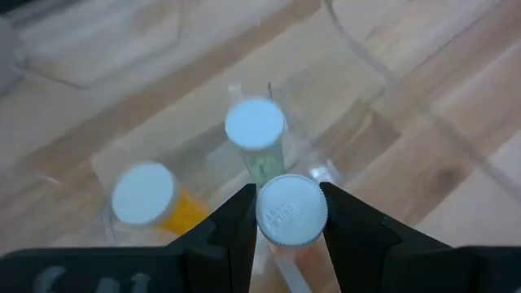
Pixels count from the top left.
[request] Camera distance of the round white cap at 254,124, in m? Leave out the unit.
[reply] 0.115
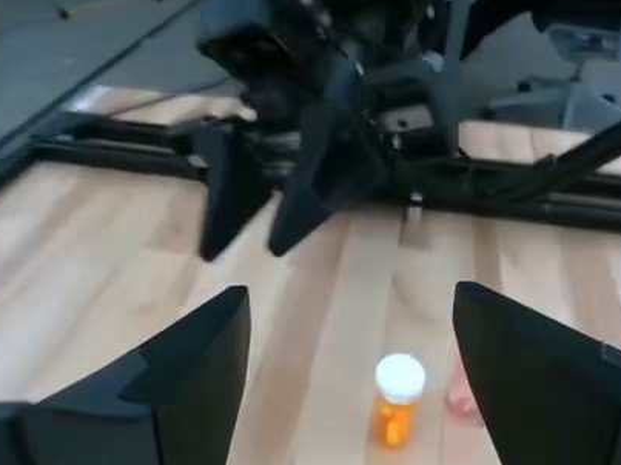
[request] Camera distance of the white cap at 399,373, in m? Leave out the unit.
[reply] 0.268
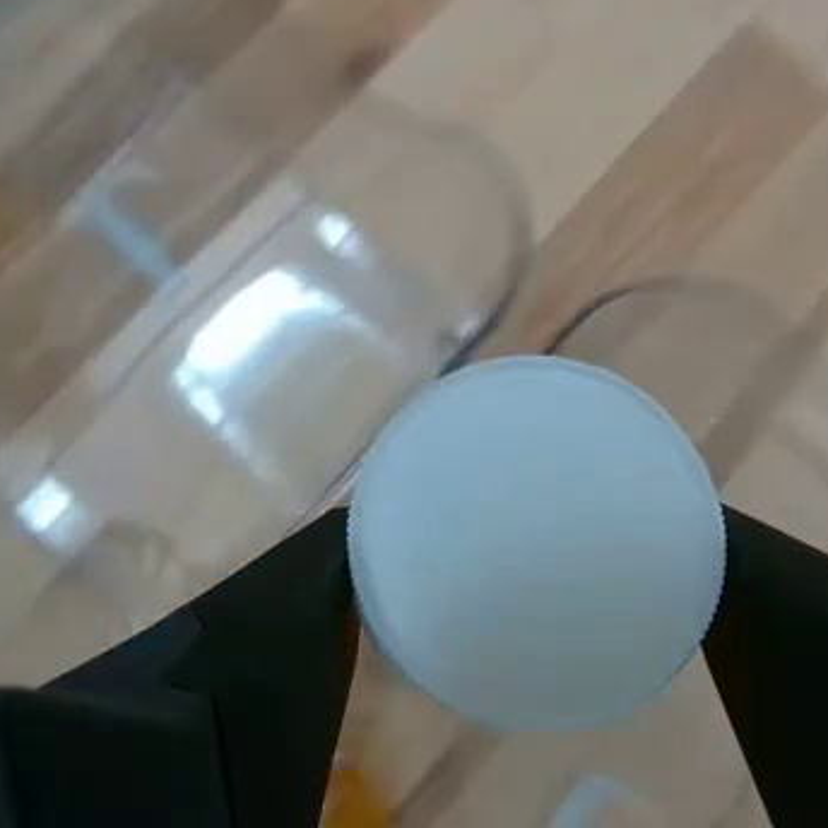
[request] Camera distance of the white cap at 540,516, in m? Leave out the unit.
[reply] 0.087
